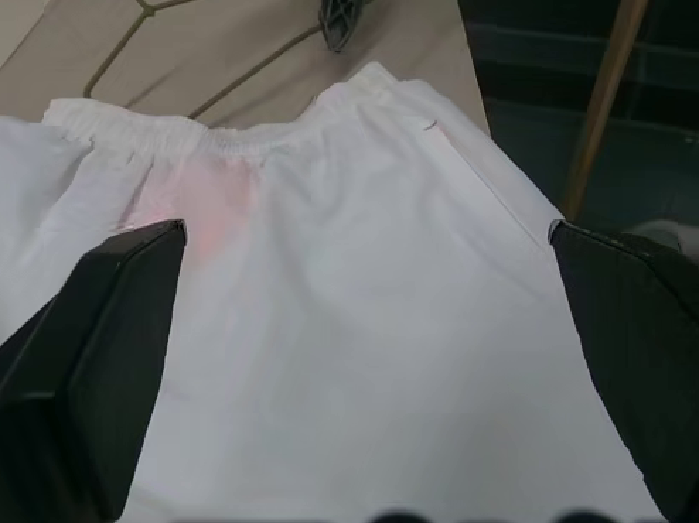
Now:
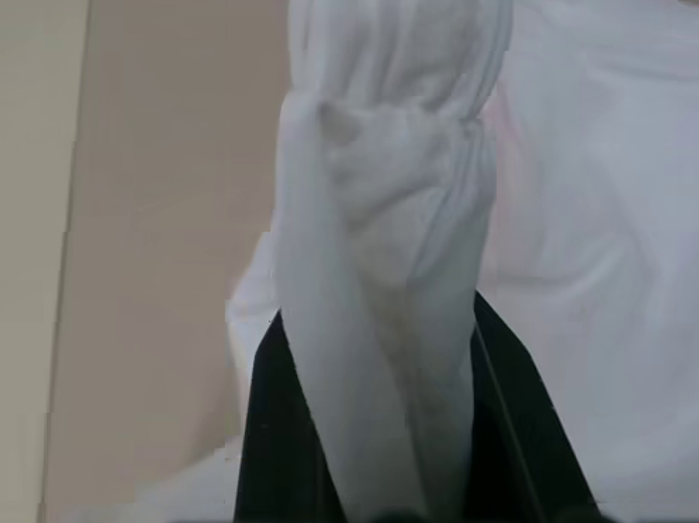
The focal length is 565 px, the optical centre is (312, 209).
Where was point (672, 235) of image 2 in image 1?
[337, 351]
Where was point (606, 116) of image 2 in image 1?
[339, 246]
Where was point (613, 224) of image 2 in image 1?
[297, 330]
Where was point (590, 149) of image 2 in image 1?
[314, 267]
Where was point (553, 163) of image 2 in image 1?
[280, 271]
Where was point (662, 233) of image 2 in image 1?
[330, 348]
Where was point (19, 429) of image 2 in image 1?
out of view
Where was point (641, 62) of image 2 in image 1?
[384, 212]
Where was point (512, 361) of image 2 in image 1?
on the gripper
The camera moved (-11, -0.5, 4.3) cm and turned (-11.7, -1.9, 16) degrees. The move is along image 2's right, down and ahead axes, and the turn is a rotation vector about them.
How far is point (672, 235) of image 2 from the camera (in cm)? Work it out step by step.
Match in image 1: (337, 351)
Lens distortion: small
Corrected for the turn = (337, 351) rotated by (11.7, 1.9, -16) degrees = (376, 220)
Parallax in x = 376 - 672 = -296 px
Pixels from centre = 376 - 312 = 64 px
Depth = (focal length * move right - pixels from centre * move ahead) / parallax = (565 * (-11) - 64 * 4.3) / (-296) = (-6215 - 275.2) / (-296) = -6490.2 / (-296) = 21.9 cm
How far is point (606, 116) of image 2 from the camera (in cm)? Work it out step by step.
Match in image 1: (339, 246)
Lens distortion: small
Corrected for the turn = (339, 246) rotated by (11.7, 1.9, -16) degrees = (351, 120)
Parallax in x = 351 - 606 = -255 px
Pixels from centre = 351 - 312 = 39 px
Depth = (focal length * move right - pixels from centre * move ahead) / parallax = (565 * (-11) - 39 * 4.3) / (-255) = (-6215 - 167.7) / (-255) = -6382.7 / (-255) = 25.0 cm
